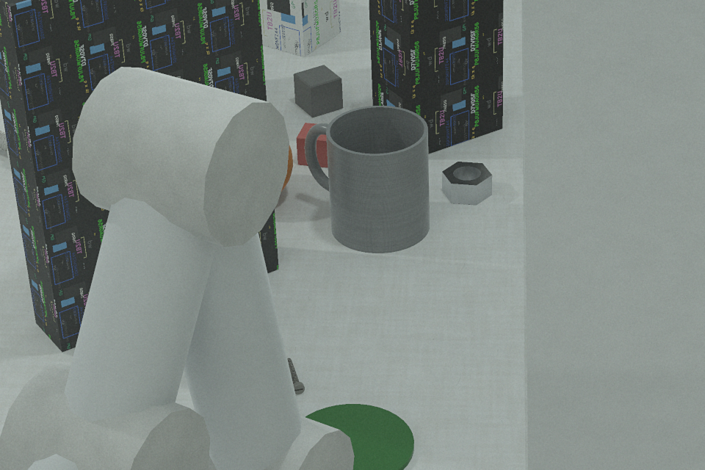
Tell me which of the cube near 318,91 and the mug near 374,183 sits nearer to the lens. Answer in a sentence.
=> The mug is the nearer one.
Which object lies further away from the lens, the bolt near 297,382 or the nut near 467,183? Answer in a sentence.
=> It's the nut.
Which is at a greater distance from the camera, the spot at 593,71 or the spot at 461,403? Answer in a sentence.
=> It would be the spot at 593,71.
From the bolt near 297,382, how far is the spot at 593,71? Tell me briefly.
=> Just about 8.0 feet.
how far apart the cube near 318,91 and the mug near 374,183
Tell me briefly.
=> Somewhere around 0.8 feet.
Find the distance between the spot at 274,260 and the camera. Tell me briefly.
=> Somewhere near 5.0 feet.
The spot at 374,118 is how far from the camera? Answer in a sentence.
=> It's 5.1 feet away.
Is the spot at 347,283 more than 2.1 feet from where the picture was taken?
=> yes
